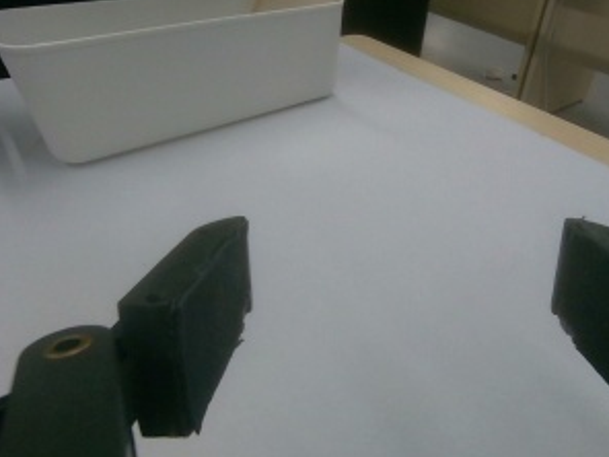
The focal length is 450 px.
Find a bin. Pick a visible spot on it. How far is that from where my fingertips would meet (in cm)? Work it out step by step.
Where the fingertips would meet: at (396, 239), depth ≈ 11.2 cm
Bin: at (184, 68), depth ≈ 35.0 cm
Forward = object depth - fingertip depth = 35.0 - 11.2 = 23.8 cm
Right of the fingertips ≈ -14.8 cm
Down from the fingertips ≈ -12.0 cm
Total distance = √(forward² + right² + down²) = √(23.8² + (-14.8)² + (-12.0)²) = 30.5 cm
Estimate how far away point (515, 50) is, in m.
2.80
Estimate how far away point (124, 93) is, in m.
0.33
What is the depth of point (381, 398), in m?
0.21
